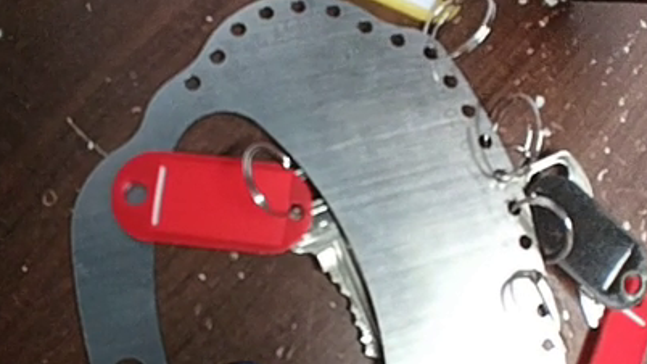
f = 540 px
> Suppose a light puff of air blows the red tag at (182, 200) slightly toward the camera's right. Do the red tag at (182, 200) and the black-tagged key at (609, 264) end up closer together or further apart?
Closer together.
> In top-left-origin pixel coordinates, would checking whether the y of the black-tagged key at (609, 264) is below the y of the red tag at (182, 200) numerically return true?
No.
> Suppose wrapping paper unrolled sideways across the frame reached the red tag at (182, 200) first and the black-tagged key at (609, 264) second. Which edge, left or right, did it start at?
Left.
